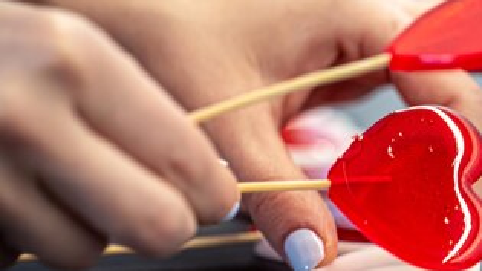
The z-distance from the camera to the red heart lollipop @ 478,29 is 59.8 centimeters.
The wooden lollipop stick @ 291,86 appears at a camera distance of 57.5 centimeters.
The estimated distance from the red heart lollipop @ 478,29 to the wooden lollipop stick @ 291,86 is 6.2 centimeters.
